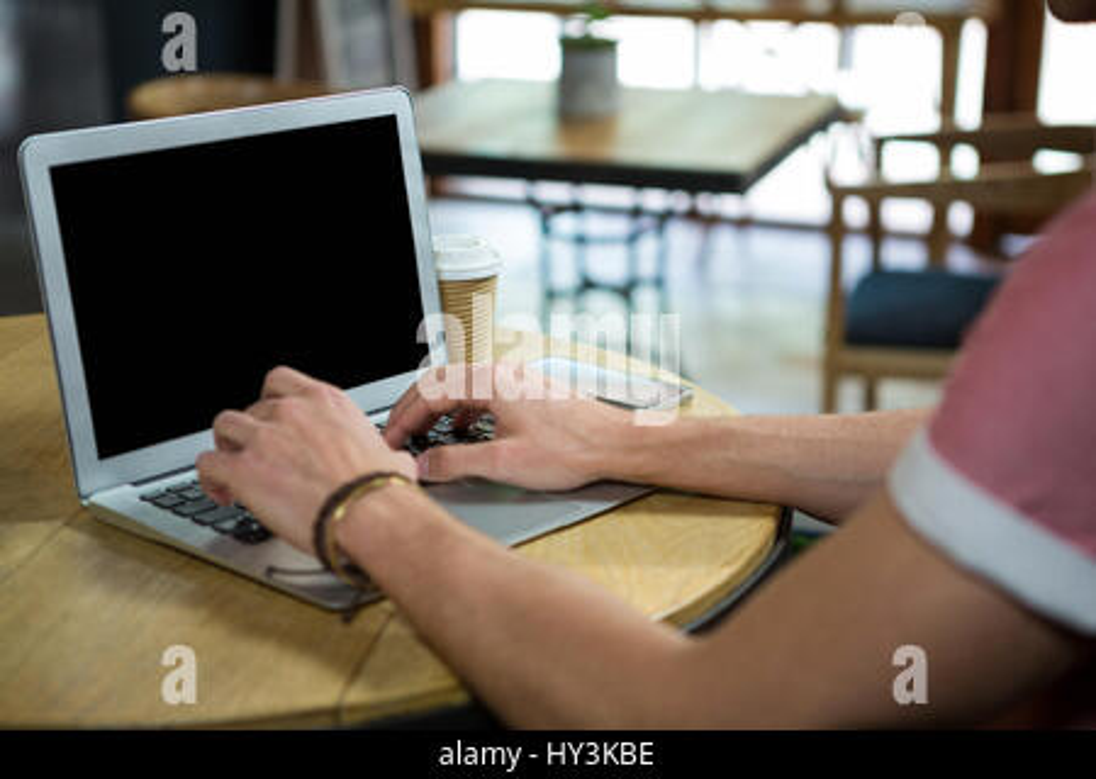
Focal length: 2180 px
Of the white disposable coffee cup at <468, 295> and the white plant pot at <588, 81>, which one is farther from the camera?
the white plant pot
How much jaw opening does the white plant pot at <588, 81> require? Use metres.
0.098 metres
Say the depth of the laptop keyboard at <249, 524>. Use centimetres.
166.6 centimetres
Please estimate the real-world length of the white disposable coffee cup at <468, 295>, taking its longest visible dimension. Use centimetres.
11.3 centimetres
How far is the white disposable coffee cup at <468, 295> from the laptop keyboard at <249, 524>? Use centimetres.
36.6 centimetres
